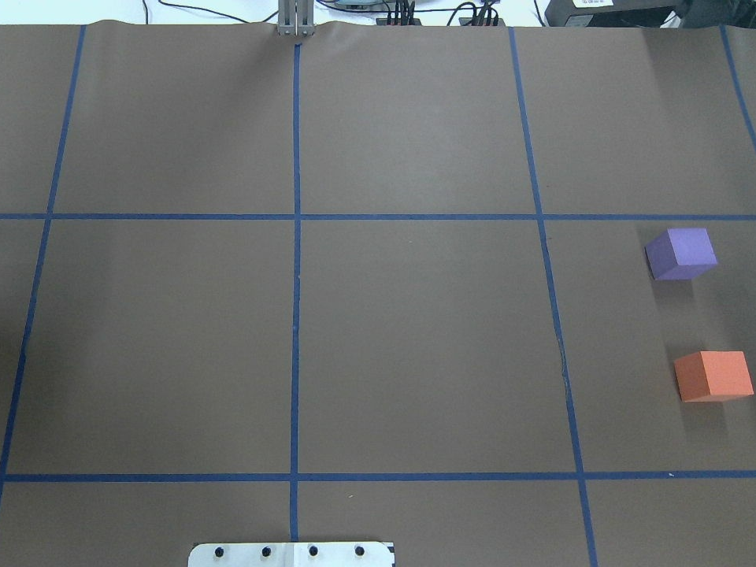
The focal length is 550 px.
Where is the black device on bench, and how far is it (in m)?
(653, 13), 1.133 m
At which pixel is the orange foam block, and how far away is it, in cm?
(703, 376), 76.1 cm
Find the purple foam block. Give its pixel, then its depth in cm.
(675, 254), 82.5 cm
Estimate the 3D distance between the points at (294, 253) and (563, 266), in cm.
43.0
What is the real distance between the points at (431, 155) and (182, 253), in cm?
45.6
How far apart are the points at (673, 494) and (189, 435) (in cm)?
68.3
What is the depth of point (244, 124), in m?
0.967
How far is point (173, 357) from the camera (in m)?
0.818
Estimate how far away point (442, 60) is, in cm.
102.2
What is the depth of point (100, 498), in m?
0.745
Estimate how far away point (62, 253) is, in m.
0.871
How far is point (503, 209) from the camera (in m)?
0.908
